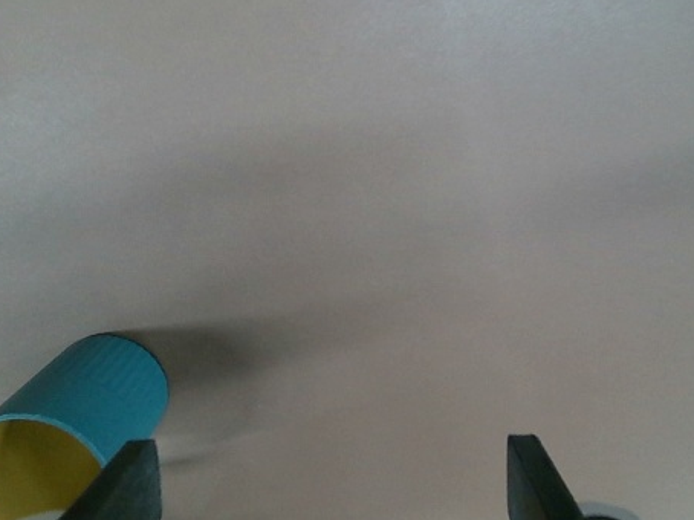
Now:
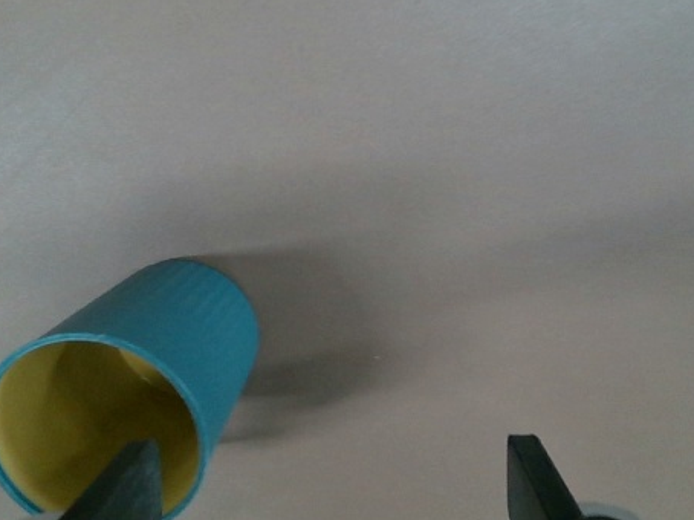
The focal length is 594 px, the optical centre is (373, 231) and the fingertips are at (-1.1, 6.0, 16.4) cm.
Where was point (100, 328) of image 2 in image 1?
[36, 407]
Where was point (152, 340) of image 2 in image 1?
[77, 417]
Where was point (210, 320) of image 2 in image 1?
[125, 392]
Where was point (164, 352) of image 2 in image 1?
[86, 427]
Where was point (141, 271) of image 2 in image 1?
[67, 349]
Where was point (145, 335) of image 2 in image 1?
[72, 413]
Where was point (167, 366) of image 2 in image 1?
[89, 440]
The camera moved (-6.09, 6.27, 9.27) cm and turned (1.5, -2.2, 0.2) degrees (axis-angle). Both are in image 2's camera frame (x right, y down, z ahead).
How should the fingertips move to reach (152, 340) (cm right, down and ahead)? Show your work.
In image 1: (77, 417)
Lens distortion: small
Without the rotation = (77, 417) rotated by (-1.5, 2.2, -0.2) degrees = (103, 432)
Disparity in y = 432 − 340 = 92 px
Pixels from centre = 432 − 231 = 201 px
Depth = (focal length × move down − pixels from centre × move ahead) / disparity = (594 × 6.27 − 201 × 9.27) / 92 = (3724.38 − 1863.27) / 92 = 1861.11 / 92 = 20.2 cm
Right of the camera = (x − centre x) × depth / focal length = (152 − 373) × 20.2 / 594 = -7.5 cm
Down from the camera = (y − centre y) × depth / focal length = (340 − 231) × 20.2 / 594 = 3.7 cm
Offset = (right, down, depth) − fingertips = (-7.5, 3.7, 20.2) − (-1.1, 6.0, 16.4) = (-6.4, -2.3, 3.8) cm
Would the fingertips close on that exact spot? no
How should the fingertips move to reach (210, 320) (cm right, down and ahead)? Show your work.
In image 1: (125, 392)
Lens distortion: small
Without the rotation = (125, 392) rotated by (-1.5, 2.2, -0.2) degrees = (150, 407)
Disparity in y = 407 − 320 = 87 px
Pixels from centre = 407 − 231 = 176 px
Depth = (focal length × move down − pixels from centre × move ahead) / disparity = (594 × 6.27 − 176 × 9.27) / 87 = (3724.38 − 1631.52) / 87 = 2092.86 / 87 = 24.1 cm
Right of the camera = (x − centre x) × depth / focal length = (210 − 373) × 24.1 / 594 = -6.6 cm
Down from the camera = (y − centre y) × depth / focal length = (320 − 231) × 24.1 / 594 = 3.6 cm
Offset = (right, down, depth) − fingertips = (-6.6, 3.6, 24.1) − (-1.1, 6.0, 16.4) = (-5.5, -2.4, 7.7) cm
Would the fingertips close on that exact spot? no
